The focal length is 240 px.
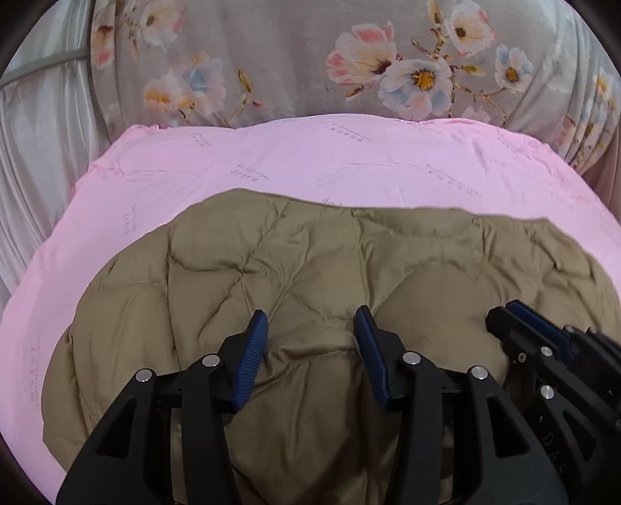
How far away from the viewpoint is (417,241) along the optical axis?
14.9 cm

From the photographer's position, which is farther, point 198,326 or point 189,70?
point 189,70

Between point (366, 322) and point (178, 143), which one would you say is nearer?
point (366, 322)

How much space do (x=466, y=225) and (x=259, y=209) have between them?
0.549 ft

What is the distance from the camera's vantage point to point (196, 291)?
12.5 centimetres

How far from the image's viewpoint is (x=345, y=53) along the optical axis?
422 mm

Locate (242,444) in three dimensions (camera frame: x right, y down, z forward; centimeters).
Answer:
(-2.7, 7.7, 7.0)

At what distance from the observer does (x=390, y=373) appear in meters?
0.07

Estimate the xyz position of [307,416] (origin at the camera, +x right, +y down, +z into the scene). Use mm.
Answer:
(-1, 68, 81)

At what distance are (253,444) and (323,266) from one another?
105 mm

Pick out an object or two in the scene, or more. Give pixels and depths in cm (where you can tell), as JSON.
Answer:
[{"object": "khaki quilted jacket", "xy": [294, 267], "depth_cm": 14.8}, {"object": "pale satin curtain", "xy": [35, 136]}, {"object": "pink sheet", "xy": [349, 155], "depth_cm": 40.5}, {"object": "grey floral cushion", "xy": [291, 58], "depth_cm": 43.6}]

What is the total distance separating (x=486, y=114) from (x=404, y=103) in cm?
27.9

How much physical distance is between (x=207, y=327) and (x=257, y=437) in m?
0.06

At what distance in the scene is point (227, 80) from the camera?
0.47 m

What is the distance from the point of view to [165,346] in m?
0.10

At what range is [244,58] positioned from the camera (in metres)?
0.43

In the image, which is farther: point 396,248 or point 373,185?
point 373,185

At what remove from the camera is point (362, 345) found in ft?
0.31
